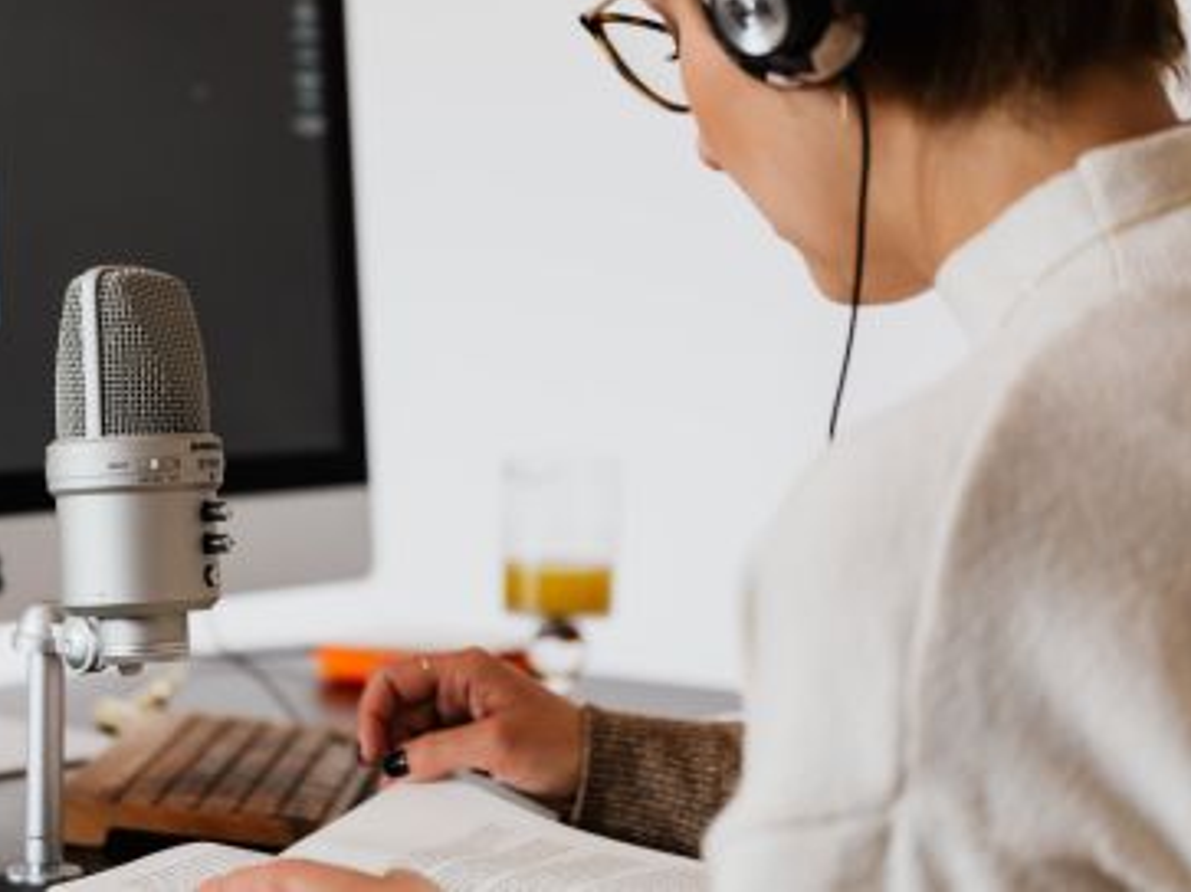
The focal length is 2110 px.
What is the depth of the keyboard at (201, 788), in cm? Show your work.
Opposite edges: (65, 780), (377, 784)
Physical size ≈ 17.6 cm
Size in pixels = √((377 - 65)² + (784 - 780)²) = 312 px
Depth = focal length · physical size / size in pixels = 2110 · 17.6 / 312 = 119.0 cm
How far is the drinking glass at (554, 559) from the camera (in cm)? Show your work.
Opposite edges: (563, 455), (563, 693)
Physical size ≈ 20.7 cm
Size in pixels = 693 - 455 = 238 px
Depth = focal length · physical size / size in pixels = 2110 · 20.7 / 238 = 183.5 cm
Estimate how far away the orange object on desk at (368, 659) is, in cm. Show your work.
Opposite edges: (313, 666), (536, 666)
Physical size ≈ 18.1 cm
Size in pixels = 536 - 313 = 223 px
Depth = focal length · physical size / size in pixels = 2110 · 18.1 / 223 = 171.3 cm
